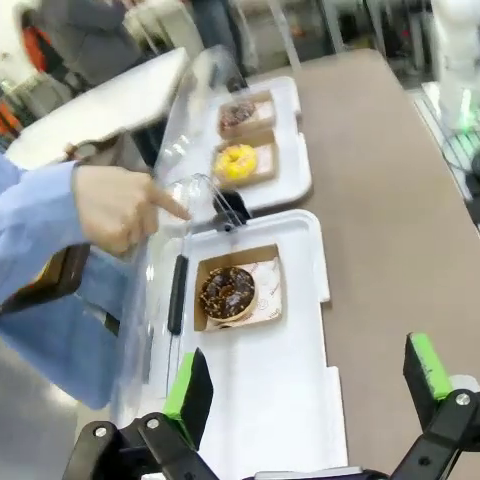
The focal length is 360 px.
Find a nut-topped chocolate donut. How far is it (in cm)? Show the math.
Position in the image: (228, 292)
Edges: (199, 294), (255, 294)
Apparent size = 255 − 199 = 56 px
True size ≈ 9.1 cm
Distance = focal length × true size / apparent size = 360 × 9.1 / 56 = 58.5 cm
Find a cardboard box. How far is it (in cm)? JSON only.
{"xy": [261, 260], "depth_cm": 60.0}
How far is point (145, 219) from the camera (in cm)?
34.5
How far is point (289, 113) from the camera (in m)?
0.810
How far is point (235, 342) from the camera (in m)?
0.538
